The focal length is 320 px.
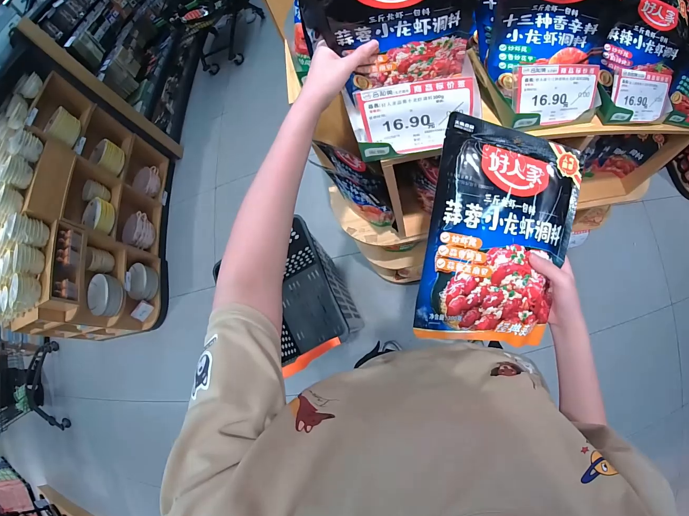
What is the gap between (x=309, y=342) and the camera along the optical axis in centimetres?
148.1

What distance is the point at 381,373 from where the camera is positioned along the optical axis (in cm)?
39.6

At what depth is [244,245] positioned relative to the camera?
31.5cm

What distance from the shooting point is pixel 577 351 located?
1.010 ft

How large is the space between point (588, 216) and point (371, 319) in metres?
1.03

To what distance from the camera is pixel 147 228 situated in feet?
5.88

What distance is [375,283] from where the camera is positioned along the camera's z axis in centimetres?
151.1

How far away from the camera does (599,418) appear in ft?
0.93

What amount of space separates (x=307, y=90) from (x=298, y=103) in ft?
0.06

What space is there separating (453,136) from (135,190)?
220.9 centimetres

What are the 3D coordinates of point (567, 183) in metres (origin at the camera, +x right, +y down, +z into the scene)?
(0.267, -0.097, 0.318)

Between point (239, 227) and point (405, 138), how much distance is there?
24.3 centimetres

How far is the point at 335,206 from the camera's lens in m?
0.88

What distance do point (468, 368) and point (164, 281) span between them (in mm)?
1959

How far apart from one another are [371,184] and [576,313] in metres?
0.49

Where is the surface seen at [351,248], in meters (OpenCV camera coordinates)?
(0.036, -0.048, 1.637)

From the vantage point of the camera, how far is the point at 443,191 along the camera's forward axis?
336 millimetres

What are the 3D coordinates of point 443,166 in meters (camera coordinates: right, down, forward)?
(0.105, -0.101, 0.331)
